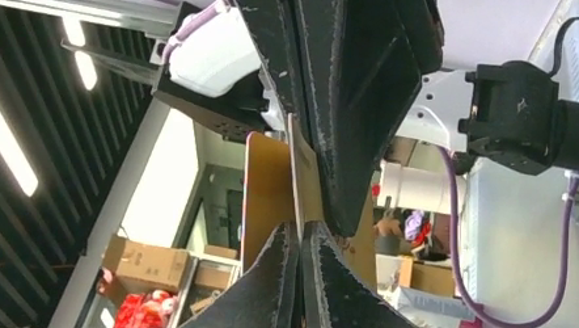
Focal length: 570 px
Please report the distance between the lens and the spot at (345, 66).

Seen from the camera, the spot at (345, 66) lies at a depth of 18.4 cm.

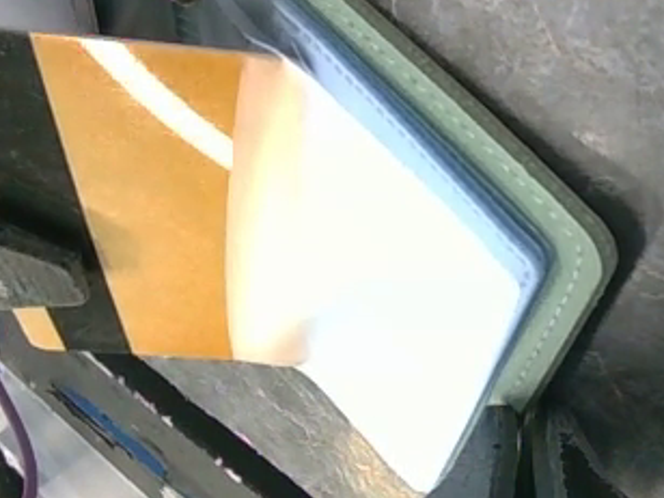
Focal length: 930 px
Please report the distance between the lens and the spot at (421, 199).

Seen from the camera, the spot at (421, 199) lies at a depth of 12.9 cm.

